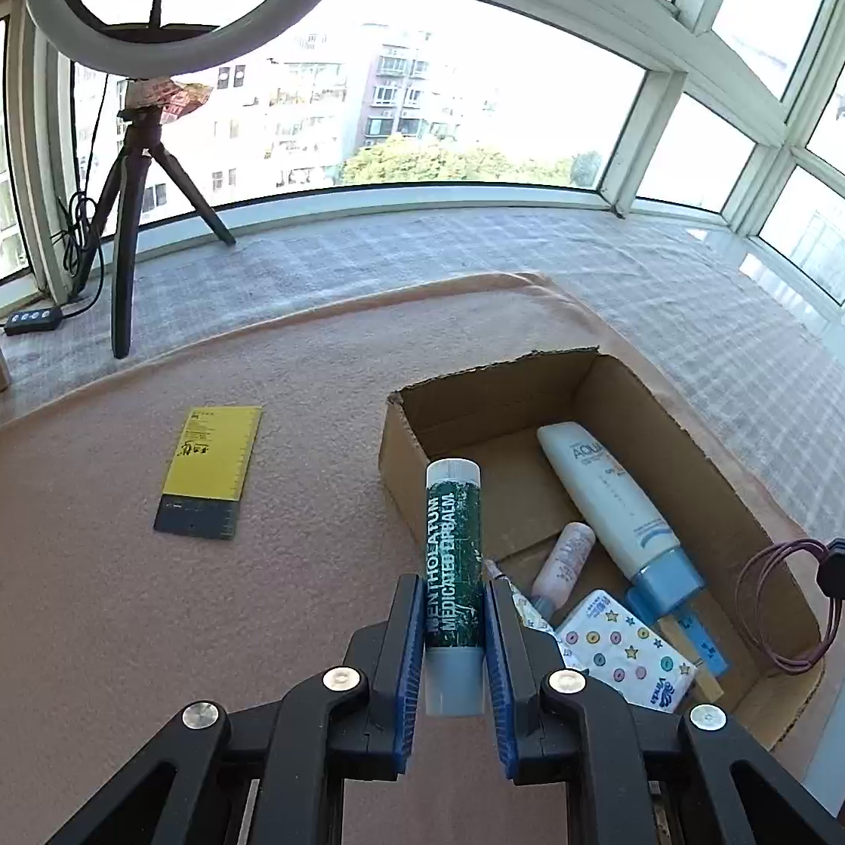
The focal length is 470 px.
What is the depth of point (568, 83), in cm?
52.9
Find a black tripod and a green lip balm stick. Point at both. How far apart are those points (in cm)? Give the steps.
Black tripod: at (142, 141), depth ≈ 22.9 cm
Green lip balm stick: at (452, 680), depth ≈ 10.6 cm
Gap in the image plane ≈ 38.6 cm
Depth gap = 22.9 - 10.6 = 12.3 cm
Total distance = √(gap in the image plane² + depth gap²) = √(38.6² + 12.3²) = 40.5 cm
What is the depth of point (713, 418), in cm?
41.5
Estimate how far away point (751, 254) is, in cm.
100.7
